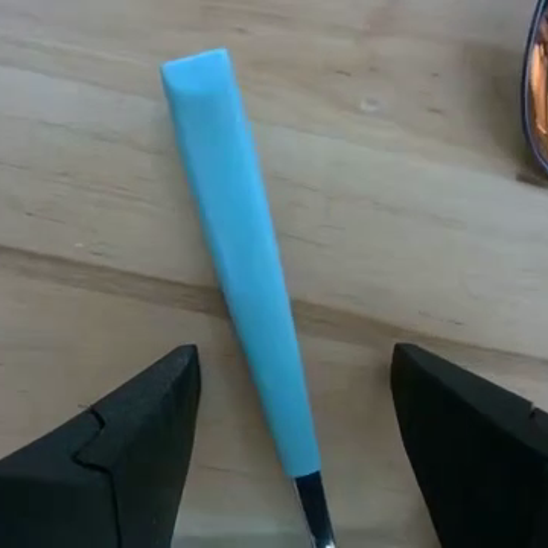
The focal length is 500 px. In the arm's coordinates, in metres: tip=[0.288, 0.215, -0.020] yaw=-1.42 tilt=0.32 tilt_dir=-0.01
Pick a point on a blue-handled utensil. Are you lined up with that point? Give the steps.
Blue-handled utensil: pixel (236, 261)
Where the gripper would land: (297, 365)
Error right in the picture ≈ -0.014 m
Error up in the picture ≈ 0.023 m
Picture right, in the arm's axes = (cos(yaw), sin(yaw)) = (cos(-1.42), sin(-1.42)) = (0.150, -0.989)
Picture up, in the arm's axes = (-sin(yaw), cos(yaw)) = (0.989, 0.150)
Move = error right × picture right + error up × picture up = -0.014 × (0.150, -0.989) + 0.023 × (0.989, 0.150) = (0.021, 0.017) m
Goal = tip + move = (0.288, 0.215) + (0.021, 0.017) = (0.309, 0.232) m
Length of the move = √(0.021² + 0.017²) = 0.027 m
Lined up (within 0.02 m)? 0.027 ≥ 0.02, so no
